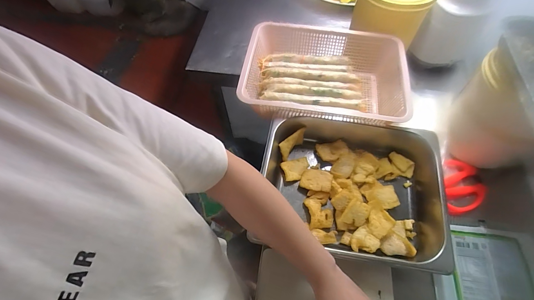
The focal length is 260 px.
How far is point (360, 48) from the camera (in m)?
0.542
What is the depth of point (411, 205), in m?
0.446
